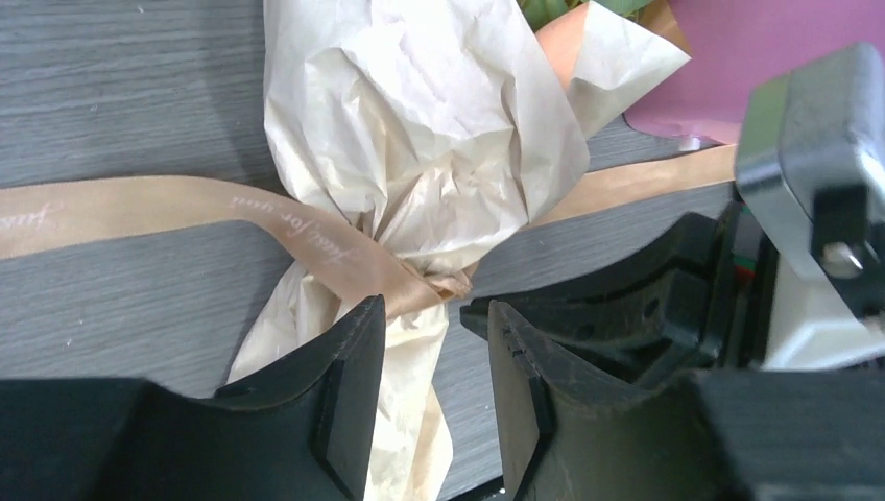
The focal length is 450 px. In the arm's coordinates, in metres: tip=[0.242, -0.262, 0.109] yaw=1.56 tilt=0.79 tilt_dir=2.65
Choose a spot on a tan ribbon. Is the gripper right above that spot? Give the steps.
Tan ribbon: at (60, 214)
Where the gripper would land: (394, 280)
Gap right in the image ≈ -0.120 m
Gap up in the image ≈ 0.028 m
Image right, in the arm's axes = (cos(yaw), sin(yaw)) = (cos(1.56), sin(1.56)) = (0.011, 1.000)
Image up, in the arm's axes = (-sin(yaw), cos(yaw)) = (-1.000, 0.011)
Move = gap right × image right + gap up × image up = -0.120 × (0.011, 1.000) + 0.028 × (-1.000, 0.011) = (-0.029, -0.120) m
Target = tip + move = (0.242, -0.262) + (-0.029, -0.120) = (0.213, -0.382) m
Distance to move = √((-0.029)² + (-0.120)²) = 0.123 m
Lined up (within 0.02 m)? 0.123 ≥ 0.02, so no
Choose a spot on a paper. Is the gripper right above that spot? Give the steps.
Paper: at (428, 129)
Where the gripper would land: (394, 280)
Gap right in the image ≈ 0.005 m
Gap up in the image ≈ 0.058 m
Image right, in the arm's axes = (cos(yaw), sin(yaw)) = (cos(1.56), sin(1.56)) = (0.011, 1.000)
Image up, in the arm's axes = (-sin(yaw), cos(yaw)) = (-1.000, 0.011)
Move = gap right × image right + gap up × image up = 0.005 × (0.011, 1.000) + 0.058 × (-1.000, 0.011) = (-0.058, 0.006) m
Target = tip + move = (0.242, -0.262) + (-0.058, 0.006) = (0.184, -0.256) m
Distance to move = √((-0.058)² + 0.006²) = 0.058 m
Lined up (within 0.02 m)? 0.058 ≥ 0.02, so no
